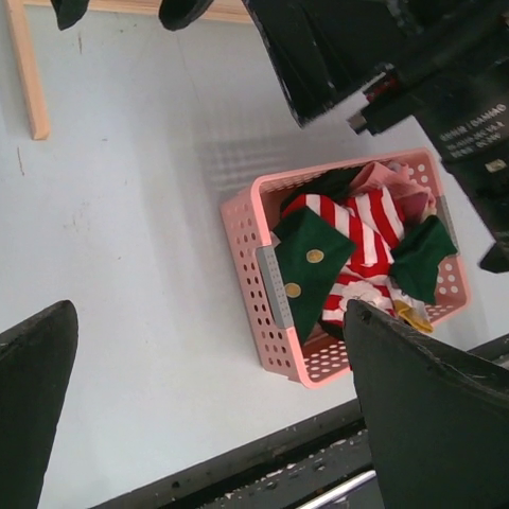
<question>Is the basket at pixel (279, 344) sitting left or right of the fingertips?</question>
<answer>Right</answer>
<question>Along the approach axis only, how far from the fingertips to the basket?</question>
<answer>14.3 centimetres</answer>
